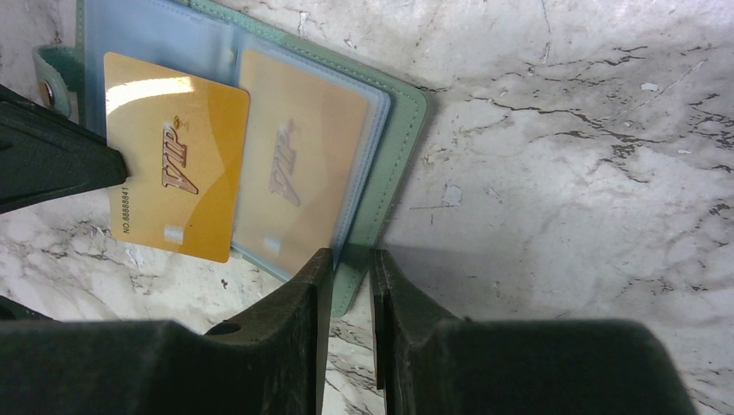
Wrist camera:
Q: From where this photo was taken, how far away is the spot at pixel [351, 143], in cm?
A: 13.3 centimeters
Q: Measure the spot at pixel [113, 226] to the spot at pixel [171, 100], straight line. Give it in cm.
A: 7.1 centimeters
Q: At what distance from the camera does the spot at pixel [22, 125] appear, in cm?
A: 13.3 centimeters
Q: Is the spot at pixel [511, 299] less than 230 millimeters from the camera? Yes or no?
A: Yes
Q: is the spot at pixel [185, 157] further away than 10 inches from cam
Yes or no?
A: No
